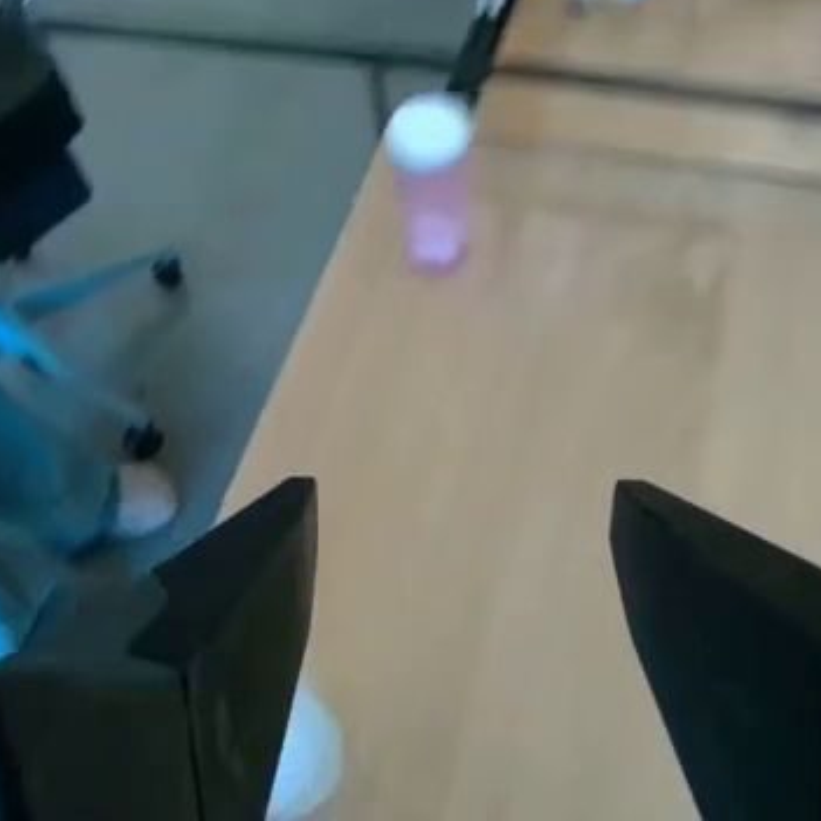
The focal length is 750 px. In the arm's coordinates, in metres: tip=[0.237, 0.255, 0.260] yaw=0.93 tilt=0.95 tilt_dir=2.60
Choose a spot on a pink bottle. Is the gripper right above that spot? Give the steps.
Pink bottle: pixel (429, 176)
Where the gripper would land: (488, 694)
Offset right in the picture ≈ -0.008 m
Offset up in the picture ≈ 0.151 m
Picture right, in the arm's axes = (cos(yaw), sin(yaw)) = (cos(0.93), sin(0.93)) = (0.598, 0.802)
Picture up, in the arm's axes = (-sin(yaw), cos(yaw)) = (-0.802, 0.598)
Move = offset right · picture right + offset up · picture up = -0.008 · (0.598, 0.802) + 0.151 · (-0.802, 0.598) = (-0.126, 0.084) m
New position = tip + move = (0.237, 0.255) + (-0.126, 0.084) = (0.111, 0.339) m
Length of the move = √((-0.126)² + 0.084²) = 0.151 m
Lined up (within 0.02 m)? 0.151 ≥ 0.02, so no
